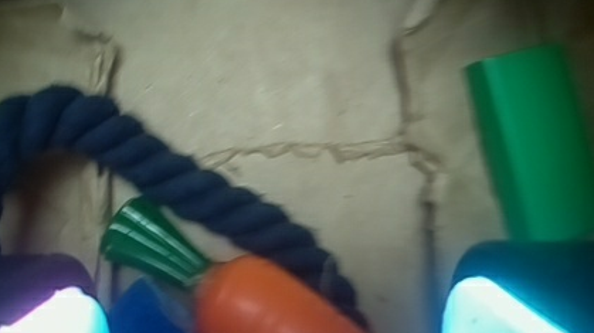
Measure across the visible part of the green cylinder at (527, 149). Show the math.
True size ≈ 3.4 cm
Edge pixels: (486, 161), (590, 133)
Size in the image = √((590 − 486)² + (161 − 133)²) = 108 px
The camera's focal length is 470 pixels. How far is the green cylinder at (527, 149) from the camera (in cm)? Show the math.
Distance from the camera = focal length × true size / size in the image = 470 × 3.4 / 108 = 14.8 cm
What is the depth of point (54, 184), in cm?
14.6
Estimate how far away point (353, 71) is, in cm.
16.0
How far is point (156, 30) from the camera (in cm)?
15.9
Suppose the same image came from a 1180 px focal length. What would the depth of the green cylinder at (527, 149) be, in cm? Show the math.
Distance from the camera = focal length × true size / size in the image = 1180 × 3.4 / 108 = 37.1 cm
